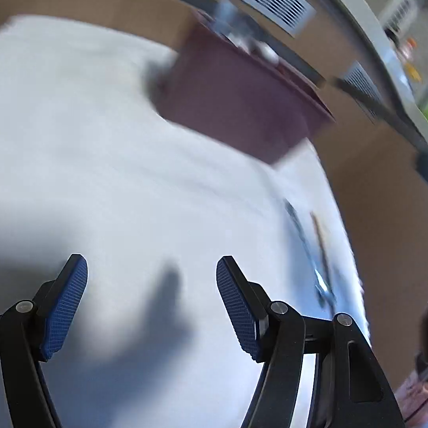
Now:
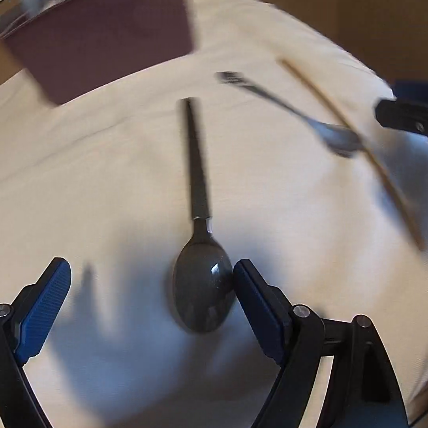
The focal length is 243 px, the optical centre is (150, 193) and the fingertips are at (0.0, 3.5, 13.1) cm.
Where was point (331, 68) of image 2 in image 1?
[337, 242]
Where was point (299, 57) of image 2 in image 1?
[323, 220]
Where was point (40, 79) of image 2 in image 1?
[187, 92]
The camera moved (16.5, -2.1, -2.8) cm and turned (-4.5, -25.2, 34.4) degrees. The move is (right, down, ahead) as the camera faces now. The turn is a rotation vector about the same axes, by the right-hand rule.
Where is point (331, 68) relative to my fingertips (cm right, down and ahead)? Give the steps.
Match in image 1: (337, 242)
Lens distortion: too large to triangulate
Depth by eye: about 15.6 cm
Right of the camera: about 16.9 cm
Down from the camera: about -11.7 cm
Offset = (right, down, depth) - fingertips = (16.9, -11.7, 15.6) - (0.0, 3.5, 13.1) = (16.9, -15.2, 2.5) cm
Would the fingertips close on that exact spot? no
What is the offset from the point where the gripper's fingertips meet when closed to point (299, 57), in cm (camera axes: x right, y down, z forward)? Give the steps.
Match in image 1: (323, 220)
Lens distortion: too large to triangulate
Depth by eye: about 17.4 cm
Right of the camera: about 14.4 cm
Down from the camera: about -13.2 cm
Offset = (right, down, depth) - fingertips = (14.4, -13.2, 17.4) - (0.0, 3.5, 13.1) = (14.4, -16.7, 4.3) cm
Would the fingertips close on that exact spot? no
